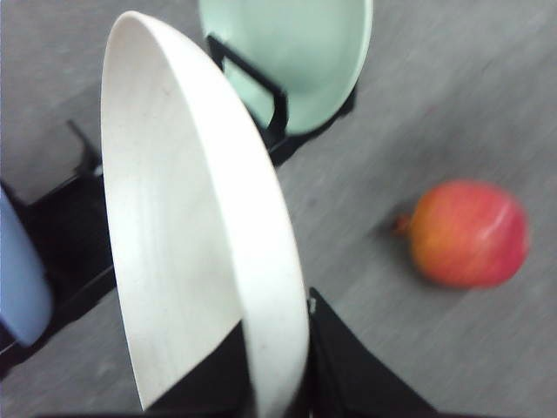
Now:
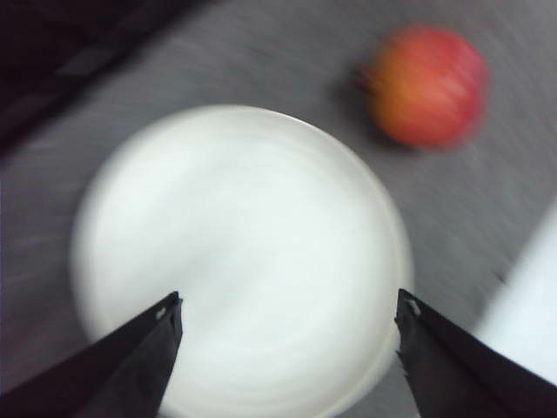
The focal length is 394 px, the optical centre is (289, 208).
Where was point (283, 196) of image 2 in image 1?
hidden
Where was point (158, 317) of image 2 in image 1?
on the gripper
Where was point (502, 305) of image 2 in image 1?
out of view
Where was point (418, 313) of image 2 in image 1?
on the gripper
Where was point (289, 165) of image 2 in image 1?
hidden
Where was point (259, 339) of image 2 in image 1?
out of view
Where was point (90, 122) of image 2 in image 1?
hidden
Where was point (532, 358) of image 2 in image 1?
out of view
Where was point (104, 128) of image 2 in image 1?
hidden
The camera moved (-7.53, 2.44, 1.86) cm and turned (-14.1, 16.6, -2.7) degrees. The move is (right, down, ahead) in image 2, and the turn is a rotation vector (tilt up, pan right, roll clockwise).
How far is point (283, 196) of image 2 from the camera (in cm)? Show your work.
Match in image 1: hidden, so can't triangulate
Estimated depth ≈ 29.2 cm
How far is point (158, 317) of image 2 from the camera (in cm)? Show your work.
Match in image 1: it moves with the camera, so can't triangulate
Estimated depth ≈ 10.6 cm
